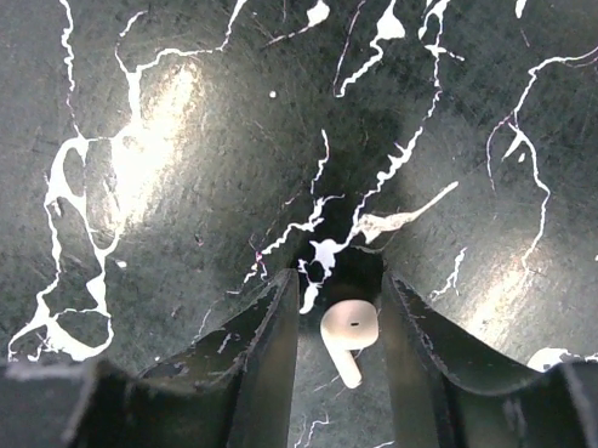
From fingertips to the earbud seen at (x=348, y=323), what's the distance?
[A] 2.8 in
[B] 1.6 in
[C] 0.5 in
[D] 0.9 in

C

